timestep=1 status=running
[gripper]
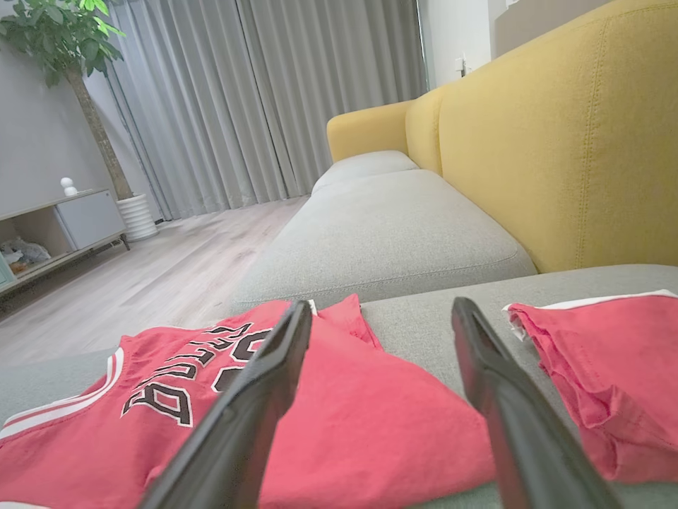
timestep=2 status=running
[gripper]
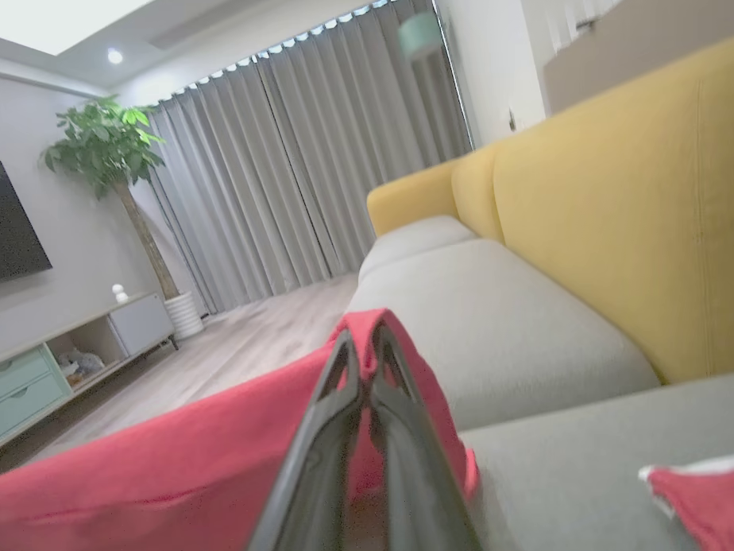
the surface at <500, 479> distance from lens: 32.3 centimetres.
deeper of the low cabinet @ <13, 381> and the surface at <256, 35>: The surface at <256, 35>.
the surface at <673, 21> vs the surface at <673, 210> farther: The surface at <673, 21>.
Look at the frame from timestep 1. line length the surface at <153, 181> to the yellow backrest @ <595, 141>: 410.4 centimetres.
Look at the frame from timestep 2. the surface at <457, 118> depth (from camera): 342.4 centimetres.
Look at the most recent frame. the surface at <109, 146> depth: 287.5 centimetres.
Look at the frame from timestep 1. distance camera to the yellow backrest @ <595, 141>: 44.2 centimetres.
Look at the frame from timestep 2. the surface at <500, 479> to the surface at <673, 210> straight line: 37.9 centimetres.
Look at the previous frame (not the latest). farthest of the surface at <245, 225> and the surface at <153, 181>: The surface at <153, 181>.
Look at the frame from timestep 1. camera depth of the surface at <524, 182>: 61.5 centimetres.
